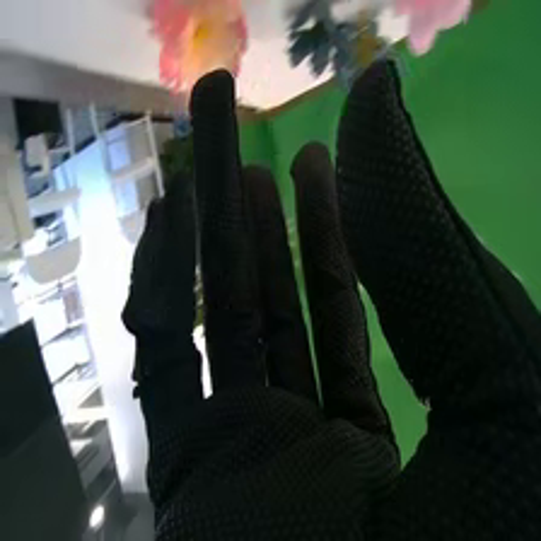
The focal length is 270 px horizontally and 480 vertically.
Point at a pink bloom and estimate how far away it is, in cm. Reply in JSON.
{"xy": [199, 37], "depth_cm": 11.7}
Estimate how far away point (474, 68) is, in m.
1.00
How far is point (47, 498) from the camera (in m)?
0.66
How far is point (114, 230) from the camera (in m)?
2.68
